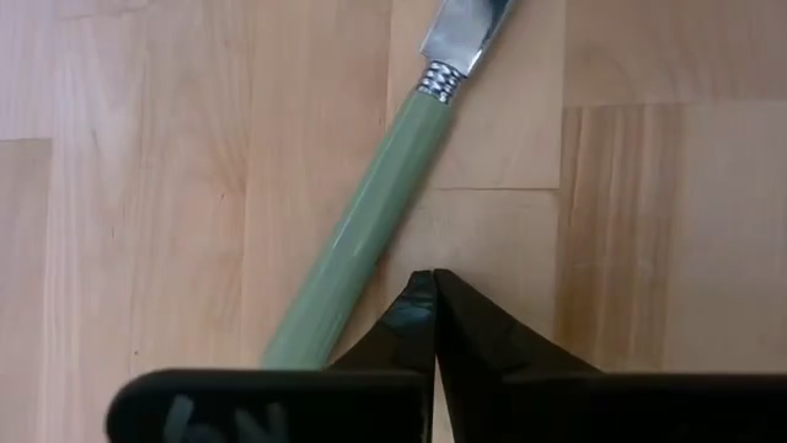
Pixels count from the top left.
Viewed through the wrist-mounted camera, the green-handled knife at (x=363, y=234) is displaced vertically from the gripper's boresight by 0.020 m up.
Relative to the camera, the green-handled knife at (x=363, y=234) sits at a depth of 0.097 m.
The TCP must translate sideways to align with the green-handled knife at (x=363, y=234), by 0.018 m to the left.
